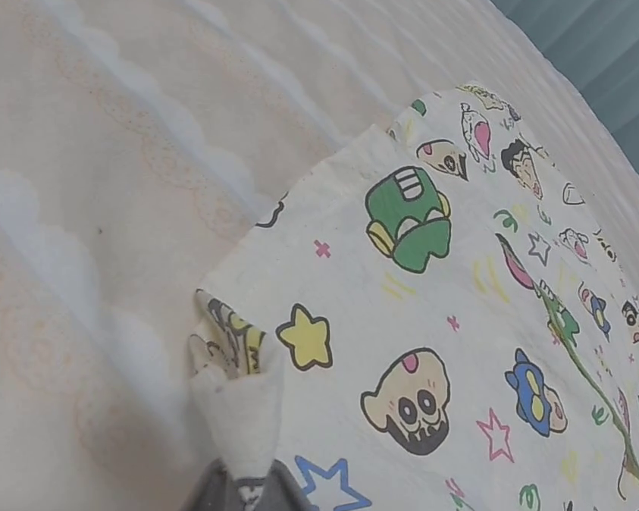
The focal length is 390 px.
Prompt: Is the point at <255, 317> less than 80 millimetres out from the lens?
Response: no

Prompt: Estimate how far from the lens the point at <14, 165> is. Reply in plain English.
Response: Maybe 98 millimetres.

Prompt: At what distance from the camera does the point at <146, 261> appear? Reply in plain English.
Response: I'd say 111 millimetres.

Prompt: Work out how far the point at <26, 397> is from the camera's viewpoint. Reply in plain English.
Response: Depth: 74 millimetres.

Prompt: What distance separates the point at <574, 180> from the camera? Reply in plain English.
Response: 462 millimetres.

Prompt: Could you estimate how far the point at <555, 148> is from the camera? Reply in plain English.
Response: Approximately 480 millimetres.

